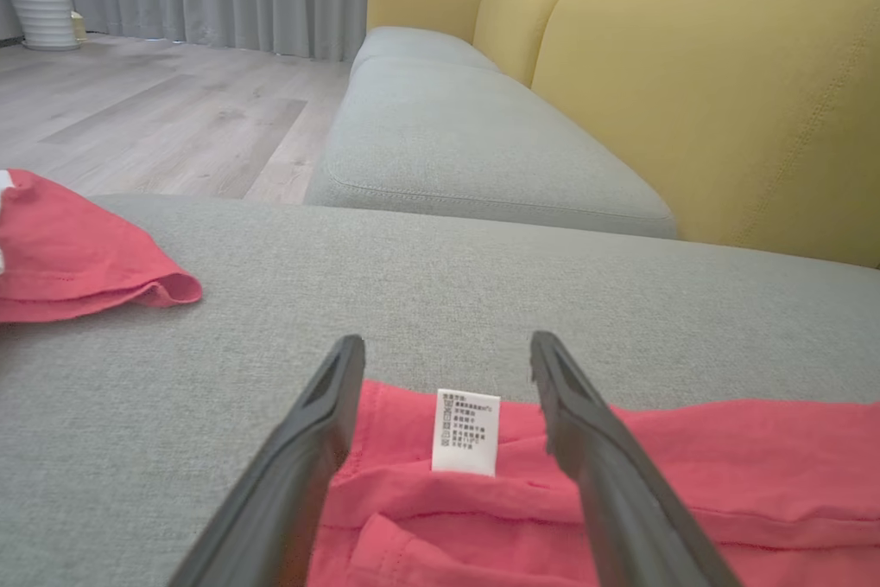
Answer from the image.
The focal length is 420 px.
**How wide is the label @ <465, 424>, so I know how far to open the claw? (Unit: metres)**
About 0.025 metres.

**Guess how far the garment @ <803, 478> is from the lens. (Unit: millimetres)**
Its depth is about 192 millimetres.

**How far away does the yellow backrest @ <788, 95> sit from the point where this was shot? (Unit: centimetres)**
Roughly 52.5 centimetres.

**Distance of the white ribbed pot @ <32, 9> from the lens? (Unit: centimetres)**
Its depth is about 223.2 centimetres.

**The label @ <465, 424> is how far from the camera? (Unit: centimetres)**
That's 16.8 centimetres.

